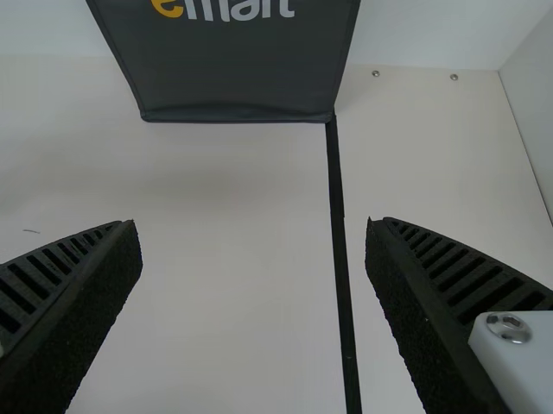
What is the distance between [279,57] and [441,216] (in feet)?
1.016

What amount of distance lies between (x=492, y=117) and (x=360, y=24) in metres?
0.269

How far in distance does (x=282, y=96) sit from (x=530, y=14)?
401 millimetres

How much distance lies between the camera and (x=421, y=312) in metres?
0.076

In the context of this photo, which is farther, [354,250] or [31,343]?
[354,250]

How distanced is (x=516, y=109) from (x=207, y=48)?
509 mm

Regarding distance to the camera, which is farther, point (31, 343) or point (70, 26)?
point (70, 26)

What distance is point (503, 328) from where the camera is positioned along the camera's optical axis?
0.062 m

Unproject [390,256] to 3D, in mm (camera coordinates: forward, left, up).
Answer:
(93, -31, -14)

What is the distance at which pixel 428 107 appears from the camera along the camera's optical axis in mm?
563

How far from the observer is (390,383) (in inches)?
15.22

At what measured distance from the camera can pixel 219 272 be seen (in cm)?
43.0

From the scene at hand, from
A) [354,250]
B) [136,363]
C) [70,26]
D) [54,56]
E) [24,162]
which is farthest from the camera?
[54,56]

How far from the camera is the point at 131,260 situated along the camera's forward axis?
109 millimetres

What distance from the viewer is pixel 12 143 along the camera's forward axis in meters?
0.496

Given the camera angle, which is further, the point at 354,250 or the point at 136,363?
the point at 354,250

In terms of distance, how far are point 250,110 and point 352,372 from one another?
0.378 metres

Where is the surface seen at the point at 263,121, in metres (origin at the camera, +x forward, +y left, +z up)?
(0.527, 0.021, 0.133)

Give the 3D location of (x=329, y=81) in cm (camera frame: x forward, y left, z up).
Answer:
(46.3, -7.2, 17.1)

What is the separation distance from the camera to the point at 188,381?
377 mm

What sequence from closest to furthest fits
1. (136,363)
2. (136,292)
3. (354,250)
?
(136,363), (136,292), (354,250)

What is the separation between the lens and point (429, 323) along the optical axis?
7.2cm

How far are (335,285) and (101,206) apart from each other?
33.2 centimetres
